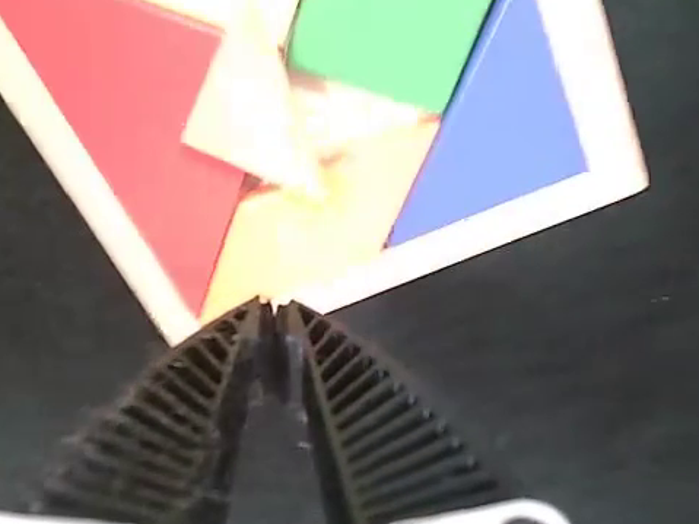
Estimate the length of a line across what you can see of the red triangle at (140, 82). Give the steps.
Physical span ≈ 3.8 cm
Edges: (72, 127), (215, 34)
Span in the image = √((215 - 72)² + (127 - 34)²) = 171 px
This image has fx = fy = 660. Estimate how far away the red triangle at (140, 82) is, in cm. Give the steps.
Depth = focal length · physical span / span in the image = 660 · 3.8 / 171 = 14.7 cm
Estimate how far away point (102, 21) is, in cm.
13.8
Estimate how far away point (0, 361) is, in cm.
17.8
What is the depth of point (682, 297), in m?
0.172
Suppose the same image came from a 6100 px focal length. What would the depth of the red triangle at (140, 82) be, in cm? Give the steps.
Depth = focal length · physical span / span in the image = 6100 · 3.8 / 171 = 135.6 cm
